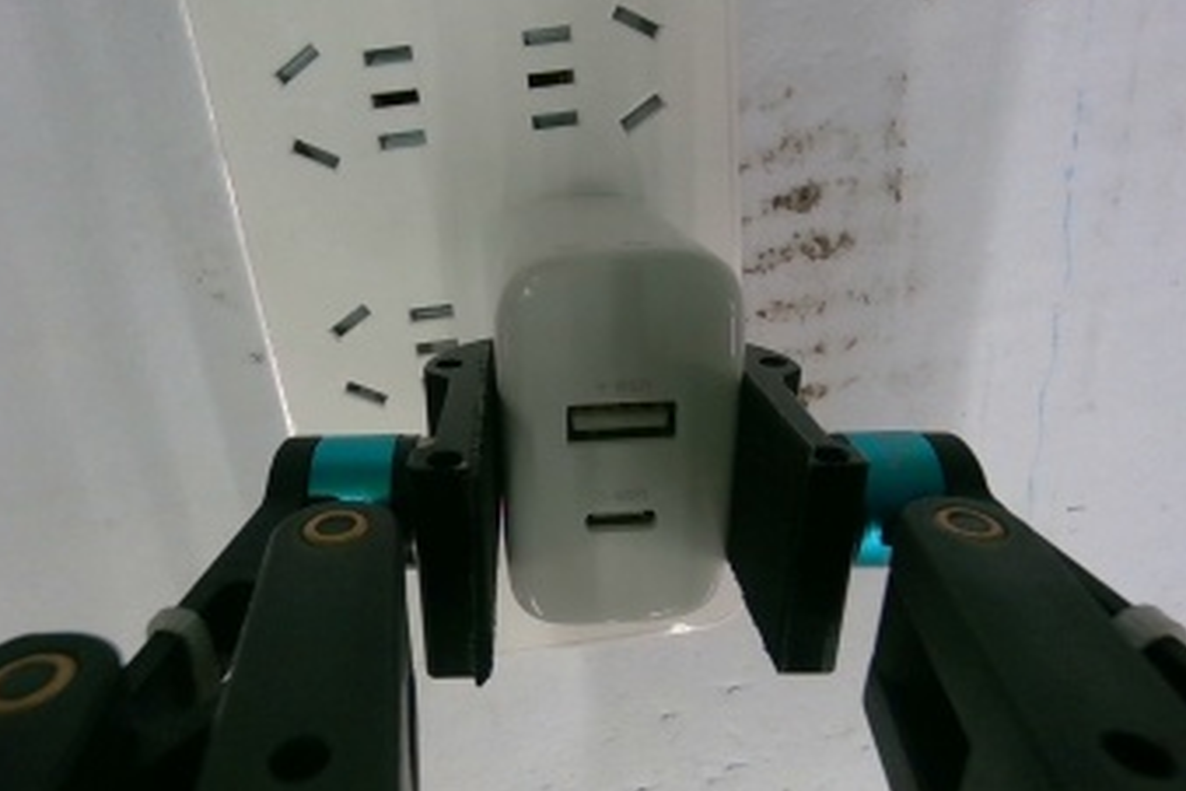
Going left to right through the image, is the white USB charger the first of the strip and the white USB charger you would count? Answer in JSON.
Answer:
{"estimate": "no"}
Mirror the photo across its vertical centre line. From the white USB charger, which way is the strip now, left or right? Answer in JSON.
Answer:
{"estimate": "right"}
